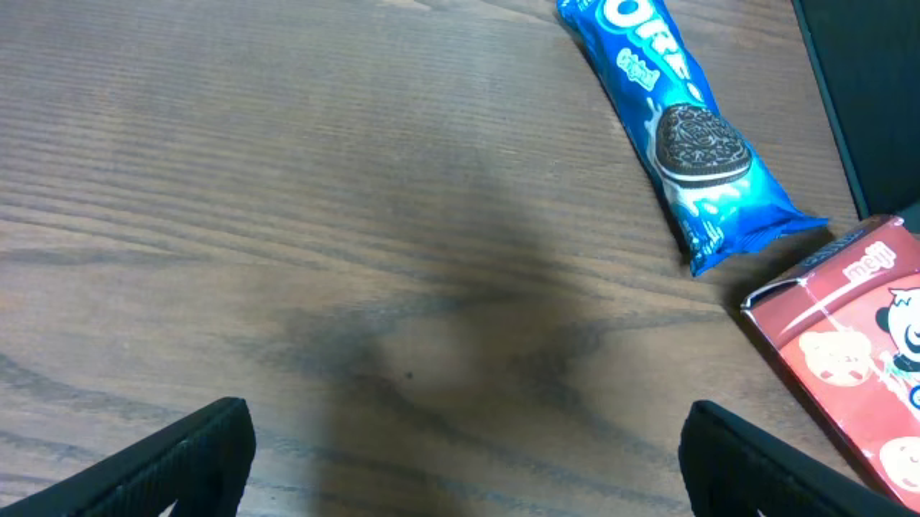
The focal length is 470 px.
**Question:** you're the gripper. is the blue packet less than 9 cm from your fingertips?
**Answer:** no

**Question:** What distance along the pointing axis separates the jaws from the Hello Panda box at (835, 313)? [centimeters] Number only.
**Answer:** 7.8

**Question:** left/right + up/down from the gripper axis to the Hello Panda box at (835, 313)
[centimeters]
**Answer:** 14.2 to the right; 2.4 down

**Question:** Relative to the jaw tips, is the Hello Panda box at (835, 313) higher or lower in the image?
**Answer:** higher

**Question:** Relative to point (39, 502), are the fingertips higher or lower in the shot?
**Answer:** higher

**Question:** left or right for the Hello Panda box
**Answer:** right

